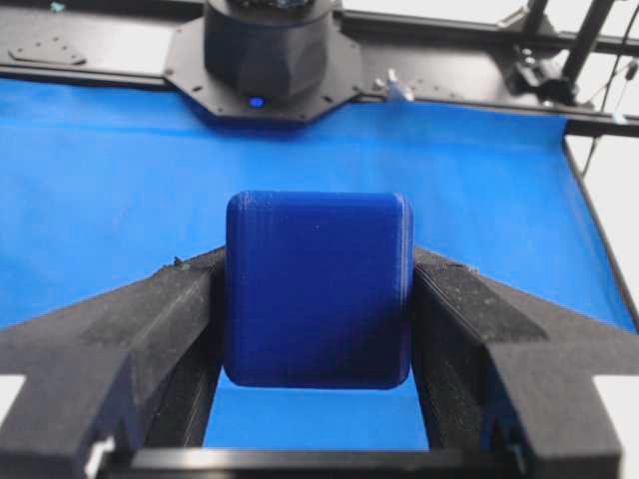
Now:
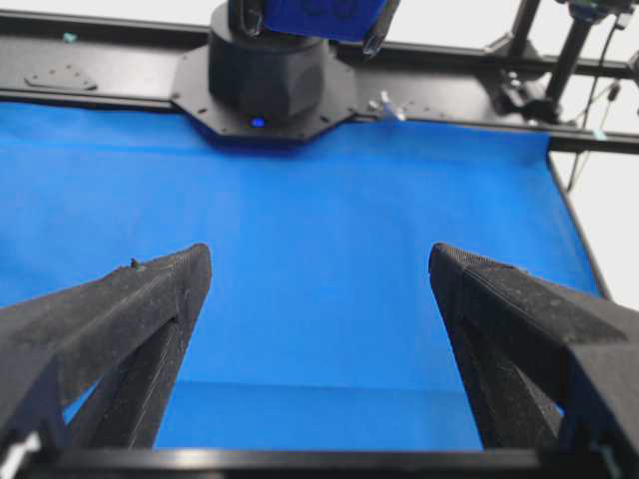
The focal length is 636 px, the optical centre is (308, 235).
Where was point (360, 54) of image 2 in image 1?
[367, 28]
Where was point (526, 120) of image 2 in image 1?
[541, 101]
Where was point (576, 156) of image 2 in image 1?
[593, 140]
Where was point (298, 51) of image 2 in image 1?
[300, 25]
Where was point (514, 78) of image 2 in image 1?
[529, 55]
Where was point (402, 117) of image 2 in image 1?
[410, 97]
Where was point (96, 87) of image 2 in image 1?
[85, 61]
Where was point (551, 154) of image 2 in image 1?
[567, 137]
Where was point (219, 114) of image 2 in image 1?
[215, 92]
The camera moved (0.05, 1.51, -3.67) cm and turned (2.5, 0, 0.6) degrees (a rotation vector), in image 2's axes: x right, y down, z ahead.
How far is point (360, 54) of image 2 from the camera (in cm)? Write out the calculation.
Same point in image 1: (367, 28)
Lens distortion: small
With the camera's turn undone = (367, 28) rotated by (-2.5, 0, -0.6) degrees = (364, 58)
Disparity in x = 364 − 360 = 4 px, too small to triangulate
Estimated depth ≈ 80.9 cm
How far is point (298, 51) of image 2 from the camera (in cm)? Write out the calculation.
Same point in image 1: (300, 25)
Lens distortion: small
With the camera's turn undone = (300, 25) rotated by (-2.5, 0, -0.6) degrees = (298, 55)
Disparity in y = 55 − 51 = 4 px, too small to triangulate
Estimated depth ≈ 62.1 cm
